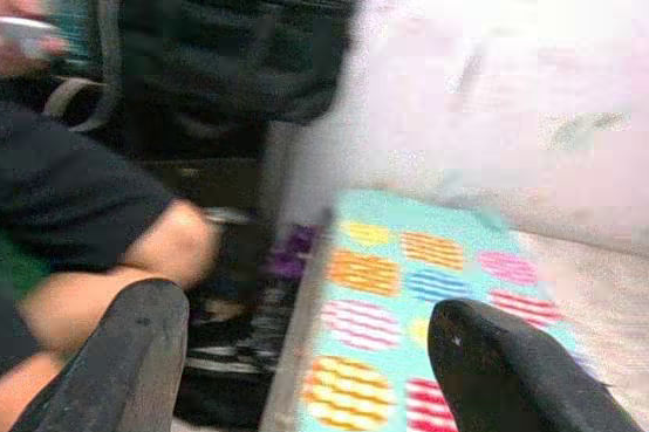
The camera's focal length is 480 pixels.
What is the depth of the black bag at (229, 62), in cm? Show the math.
Real span ~ 40.7 cm
Endpoints: (123, 62), (341, 62)
Apparent span = 341 - 123 = 218 px
Distance = focal length * real span / apparent span = 480 * 40.7 / 218 = 89.6 cm
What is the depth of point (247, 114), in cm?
88.7
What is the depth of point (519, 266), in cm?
104.9
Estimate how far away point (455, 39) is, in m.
1.109
